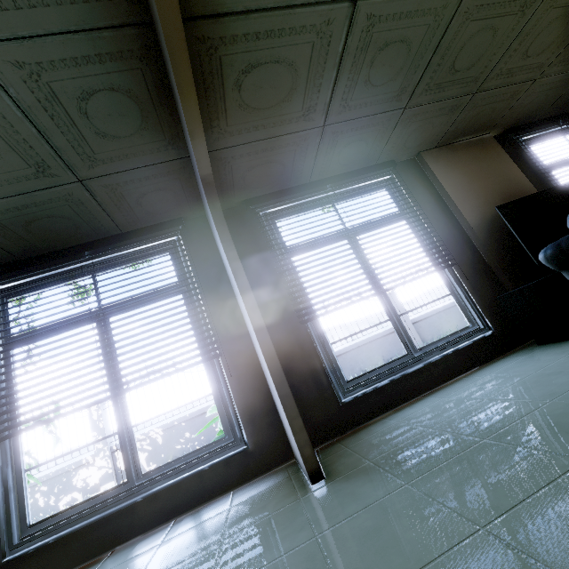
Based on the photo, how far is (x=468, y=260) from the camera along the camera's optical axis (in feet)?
11.8

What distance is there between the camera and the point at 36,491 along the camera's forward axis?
7.32 metres

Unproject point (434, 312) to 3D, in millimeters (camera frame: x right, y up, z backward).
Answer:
(5352, -1001, -10164)

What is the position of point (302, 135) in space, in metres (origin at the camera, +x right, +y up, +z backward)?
(0.19, 1.52, -2.91)

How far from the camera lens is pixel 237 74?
2111mm

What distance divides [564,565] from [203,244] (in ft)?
10.8

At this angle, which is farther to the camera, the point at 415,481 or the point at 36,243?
the point at 36,243

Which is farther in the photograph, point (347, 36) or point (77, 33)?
point (347, 36)

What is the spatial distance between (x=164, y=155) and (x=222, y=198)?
0.90 meters

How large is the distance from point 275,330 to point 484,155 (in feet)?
13.1

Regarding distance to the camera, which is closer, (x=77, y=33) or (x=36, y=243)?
(x=77, y=33)

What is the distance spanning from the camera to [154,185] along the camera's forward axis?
9.00ft

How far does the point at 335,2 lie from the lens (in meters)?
1.93

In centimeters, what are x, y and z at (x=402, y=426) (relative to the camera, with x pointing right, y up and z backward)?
(95, -114, -228)

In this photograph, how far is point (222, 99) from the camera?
2238 mm

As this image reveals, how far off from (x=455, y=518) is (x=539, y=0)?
13.4ft

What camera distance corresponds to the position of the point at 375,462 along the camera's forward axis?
182 cm

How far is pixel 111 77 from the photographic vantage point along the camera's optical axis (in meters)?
1.83

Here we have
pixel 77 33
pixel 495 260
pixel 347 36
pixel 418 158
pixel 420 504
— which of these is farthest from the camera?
pixel 418 158

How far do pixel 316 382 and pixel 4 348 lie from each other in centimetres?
306

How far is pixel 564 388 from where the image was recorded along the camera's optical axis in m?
1.71

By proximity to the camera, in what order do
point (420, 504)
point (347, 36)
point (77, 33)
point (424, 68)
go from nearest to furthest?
point (420, 504), point (77, 33), point (347, 36), point (424, 68)

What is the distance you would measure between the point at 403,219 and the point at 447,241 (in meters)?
0.63
